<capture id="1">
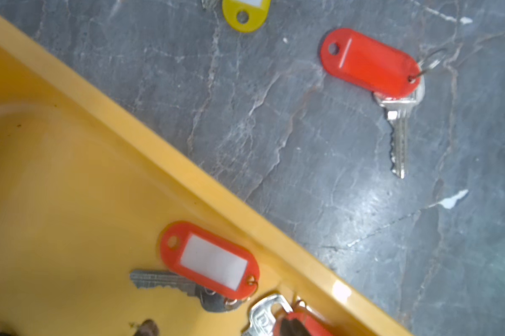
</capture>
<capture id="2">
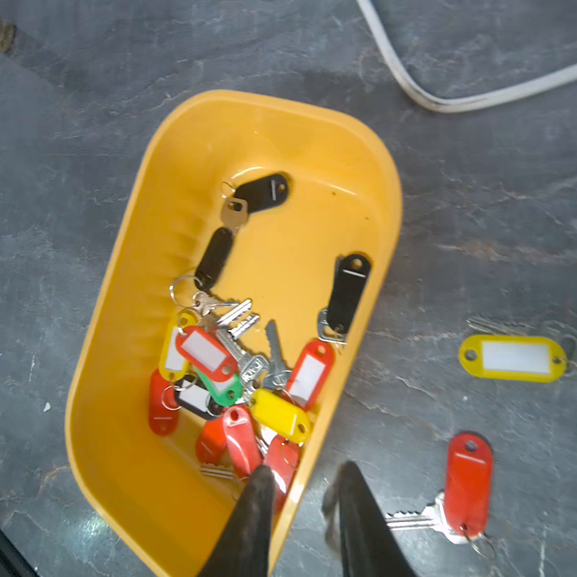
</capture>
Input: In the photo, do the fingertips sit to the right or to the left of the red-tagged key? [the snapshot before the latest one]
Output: left
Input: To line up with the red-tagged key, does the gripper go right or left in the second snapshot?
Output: left
